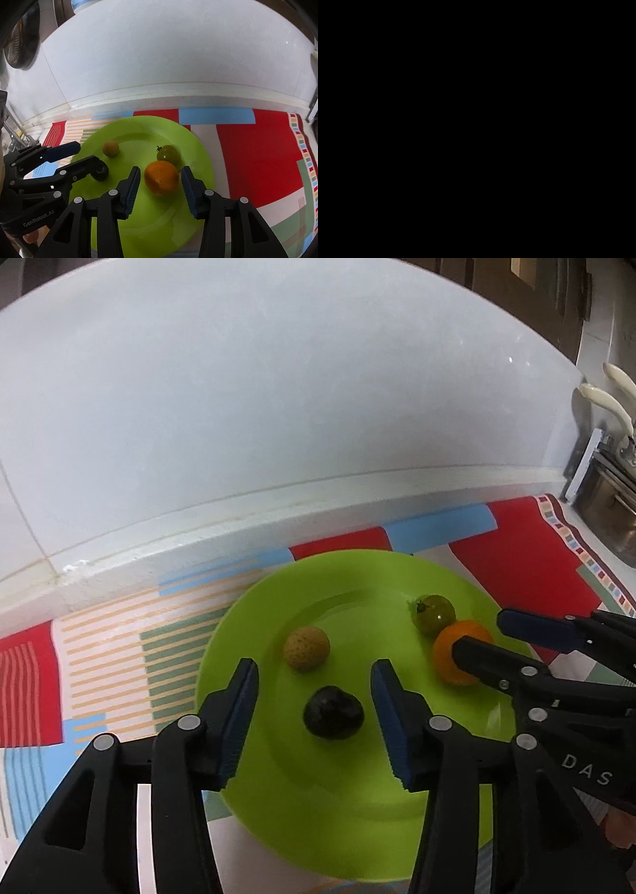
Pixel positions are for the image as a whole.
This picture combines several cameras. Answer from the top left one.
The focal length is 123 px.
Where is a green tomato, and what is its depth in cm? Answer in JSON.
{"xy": [168, 155], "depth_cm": 14.9}
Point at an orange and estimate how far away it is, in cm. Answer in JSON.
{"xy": [161, 177], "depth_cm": 11.4}
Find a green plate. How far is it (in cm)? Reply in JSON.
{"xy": [178, 222], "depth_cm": 10.6}
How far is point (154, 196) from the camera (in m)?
0.138
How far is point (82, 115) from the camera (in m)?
0.252
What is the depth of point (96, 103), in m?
0.234
